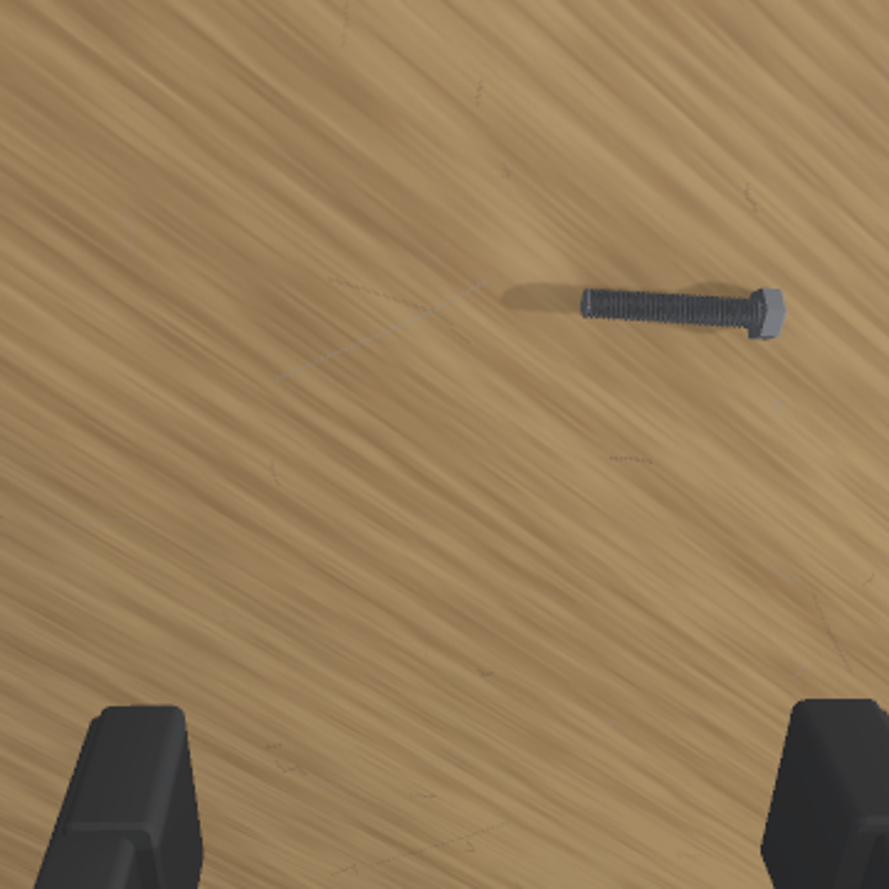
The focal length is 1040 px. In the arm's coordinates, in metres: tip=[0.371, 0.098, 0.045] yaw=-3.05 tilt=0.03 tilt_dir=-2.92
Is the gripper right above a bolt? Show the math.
Bolt: pixel (692, 309)
Going straight down, the gripper lands at: (422, 370)
Gap right in the image ~ 0.053 m
Gap up in the image ~ 0.014 m
Image right, in the arm's axes = (cos(yaw), sin(yaw)) = (cos(-3.05), sin(-3.05)) = (-0.996, -0.091)
Image up, in the arm's axes = (-sin(yaw), cos(yaw)) = (0.091, -0.996)
Move = gap right * image right + gap up * image up = 0.053 * (-0.996, -0.091) + 0.014 * (0.091, -0.996) = (-0.052, -0.019) m
Goal = tip + move = (0.371, 0.098) + (-0.052, -0.019) = (0.319, 0.079) m
Distance to move = sqrt((-0.052)**2 + (-0.019)**2) = 0.055 m
Lined up (within 0.02 m)? 0.055 >= 0.02, so no
